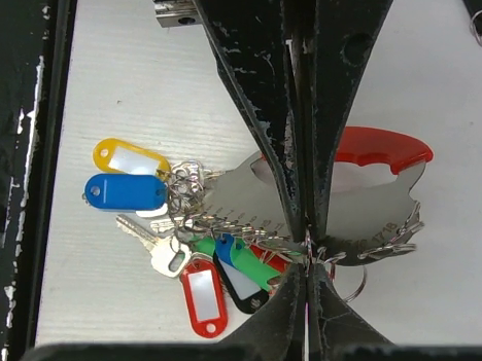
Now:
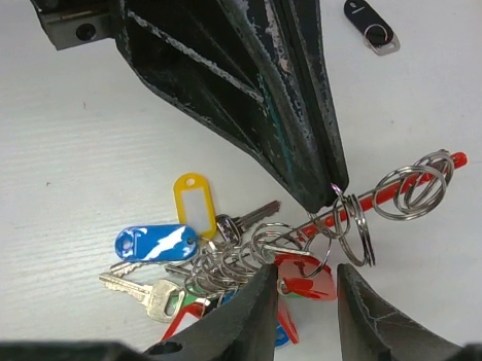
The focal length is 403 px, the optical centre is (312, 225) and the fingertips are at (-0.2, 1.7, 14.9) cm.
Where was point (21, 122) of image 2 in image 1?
[105, 33]
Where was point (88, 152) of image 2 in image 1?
[162, 79]
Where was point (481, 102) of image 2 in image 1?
out of view
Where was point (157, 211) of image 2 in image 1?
[213, 155]
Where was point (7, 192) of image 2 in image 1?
[80, 101]
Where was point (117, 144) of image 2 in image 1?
[191, 78]
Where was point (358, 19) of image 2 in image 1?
out of view
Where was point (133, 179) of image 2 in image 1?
[198, 117]
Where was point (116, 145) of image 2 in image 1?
[190, 79]
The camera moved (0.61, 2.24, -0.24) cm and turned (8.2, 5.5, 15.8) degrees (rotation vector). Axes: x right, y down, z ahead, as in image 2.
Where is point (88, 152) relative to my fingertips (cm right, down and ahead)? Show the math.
Same point in image 1: (162, 79)
Lens distortion: small
With the camera's turn undone = (162, 79) rotated by (-8.2, -5.5, -15.8) degrees = (95, 187)
Parallax in y = 187 − 152 = 35 px
Pixels from centre = 187 − 225 = -38 px
Depth = (focal length × move down − pixels from centre × move ahead) / parallax = (403 × 2.24 − (-38) × (-0.24)) / 35 = (902.72 − 9.12) / 35 = 893.6 / 35 = 25.5 cm
Right of the camera ≈ -14.4 cm
Down from the camera ≈ -4.7 cm
Offset = (right, down, depth) − fingertips = (-14.4, -4.7, 25.5) − (-0.2, 1.7, 14.9) = (-14.2, -6.4, 10.6) cm
Between the fingers? no
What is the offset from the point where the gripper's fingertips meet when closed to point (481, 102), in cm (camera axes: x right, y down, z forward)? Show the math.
Same point in image 1: out of view, so can't triangulate
Estimated depth ≈ 31.1 cm
Right of the camera = (x − centre x) × depth / focal length = (481 − 312) × 31.1 / 403 = 13.0 cm
Down from the camera = (y − centre y) × depth / focal length = (102 − 225) × 31.1 / 403 = -9.5 cm
Offset = (right, down, depth) − fingertips = (13.0, -9.5, 31.1) − (-0.2, 1.7, 14.9) = (13.2, -11.2, 16.2) cm
Between the fingers? no
